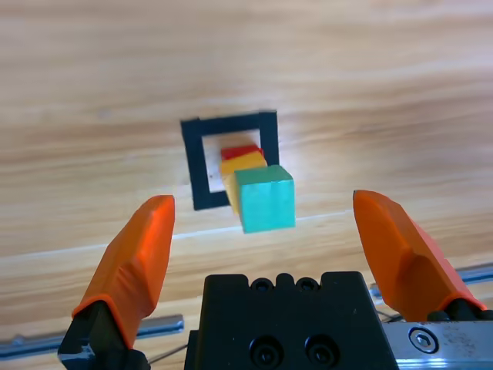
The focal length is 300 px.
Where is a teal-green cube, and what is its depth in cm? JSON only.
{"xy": [266, 188], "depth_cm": 22.3}
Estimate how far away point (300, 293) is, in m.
0.076
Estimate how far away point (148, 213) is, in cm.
11.5
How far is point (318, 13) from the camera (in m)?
0.299
